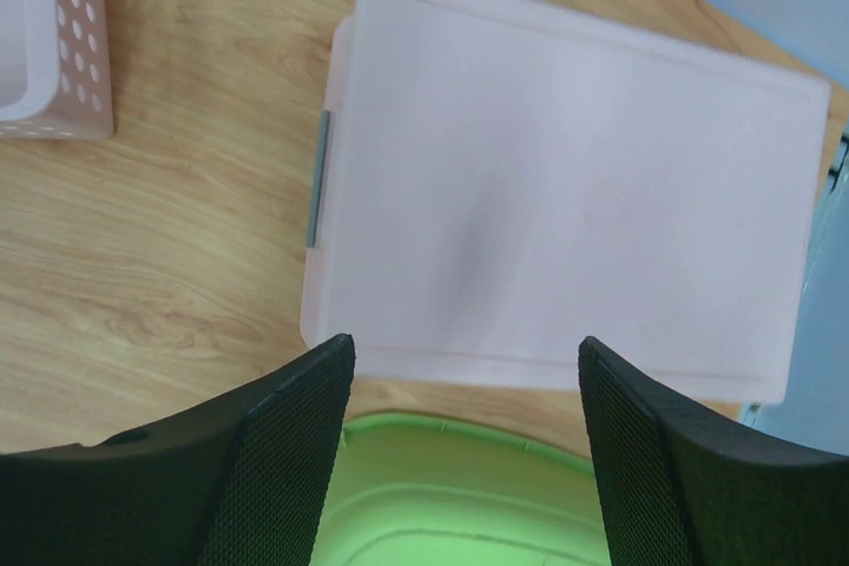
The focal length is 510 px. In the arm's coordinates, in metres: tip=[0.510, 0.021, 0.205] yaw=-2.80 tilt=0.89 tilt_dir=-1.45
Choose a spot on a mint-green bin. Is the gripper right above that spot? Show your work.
Mint-green bin: pixel (453, 494)
Where the gripper would land: (420, 319)
Gap right in the image ≈ 0.021 m
Gap up in the image ≈ -0.094 m
Image right, in the arm's axes = (cos(yaw), sin(yaw)) = (cos(-2.80), sin(-2.80)) = (-0.942, -0.335)
Image up, in the arm's axes = (-sin(yaw), cos(yaw)) = (0.335, -0.942)
Move = gap right * image right + gap up * image up = 0.021 * (-0.942, -0.335) + (-0.094) * (0.335, -0.942) = (-0.051, 0.082) m
Goal = tip + move = (0.510, 0.021) + (-0.051, 0.082) = (0.459, 0.103) m
Distance to move = sqrt((-0.051)^2 + 0.082^2) = 0.097 m
Lined up (within 0.02 m)? 0.097 >= 0.02, so no
